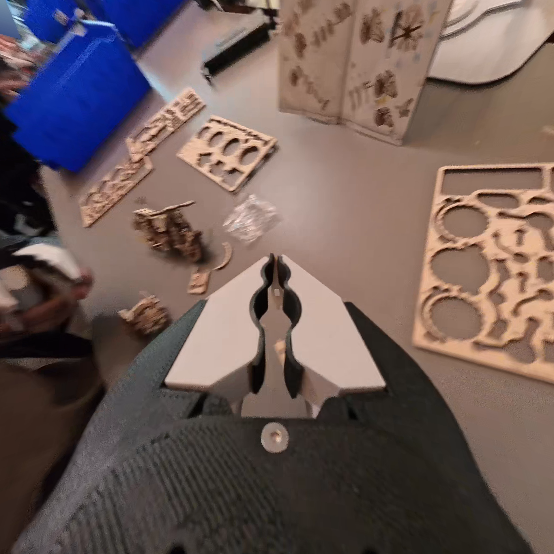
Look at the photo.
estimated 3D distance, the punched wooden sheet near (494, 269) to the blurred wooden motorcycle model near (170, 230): 12.3 in
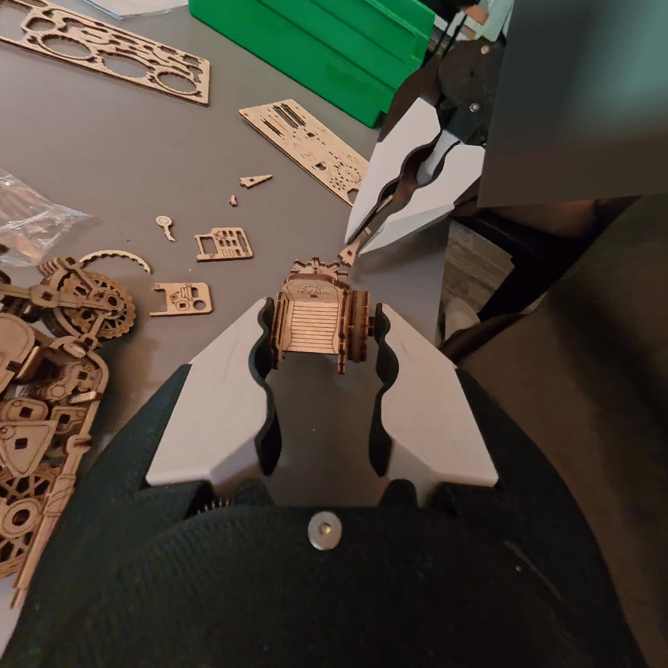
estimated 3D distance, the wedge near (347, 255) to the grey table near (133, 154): 7.2 in
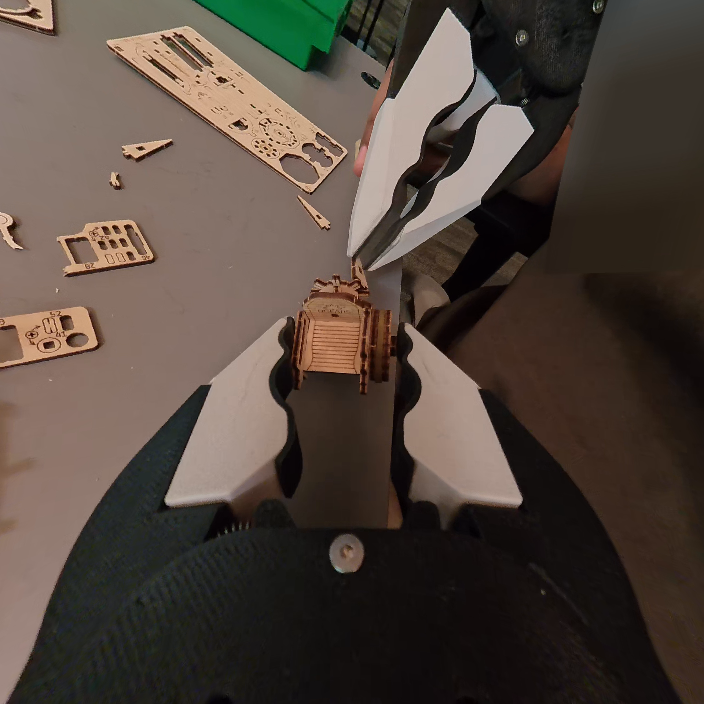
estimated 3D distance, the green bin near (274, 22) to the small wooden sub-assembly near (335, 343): 14.5 in
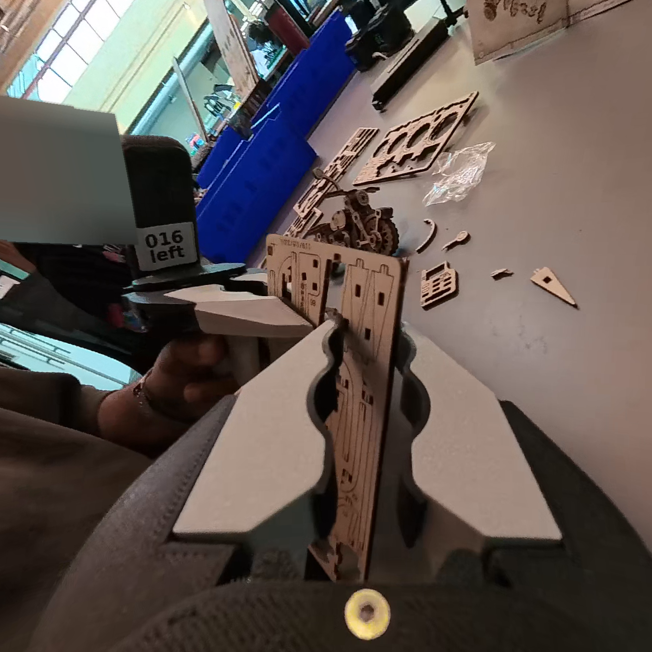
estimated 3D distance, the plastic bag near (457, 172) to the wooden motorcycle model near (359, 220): 3.6 in
